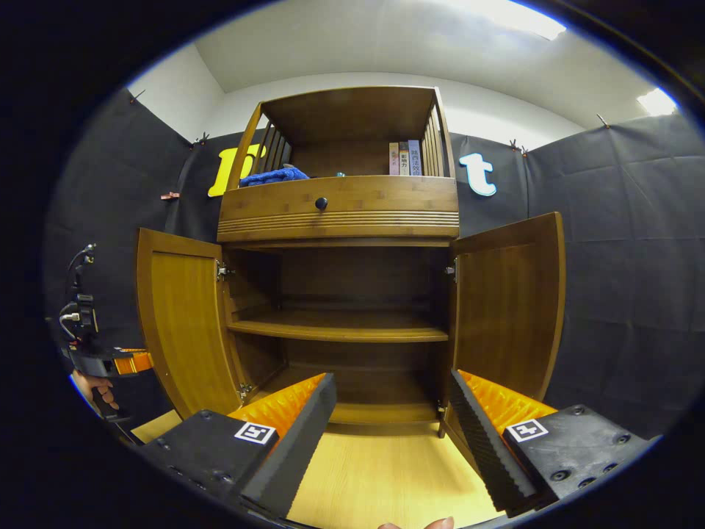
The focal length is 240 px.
### Please report the distance between the lens and the blue cloth at pixel (275, 176). Answer in centimeters. Tell me briefly.
The camera is 53.6cm from the blue cloth at pixel (275, 176).

### What's the distance from my viewpoint to the brown wooden shoe cabinet at pixel (341, 209) in centimeters? Tell me briefly.
Estimated at 47.2cm.

### Checking: how far is the point at (349, 126) from my camera right now in centimeters? Tell me briefly.
75.3cm from the camera.

### Can you see whether the point at (539, 202) or the point at (320, 100) is farther from the camera? Tell me briefly.
Farther: the point at (539, 202)

### How far off is the point at (219, 336) from whoever took this picture in centimeters? Tell me briefly.
49.4cm.

### How much further from the camera does the point at (360, 139) appear to be than the point at (510, 254) in centimeters? Tell me briefly.
by 58.8cm

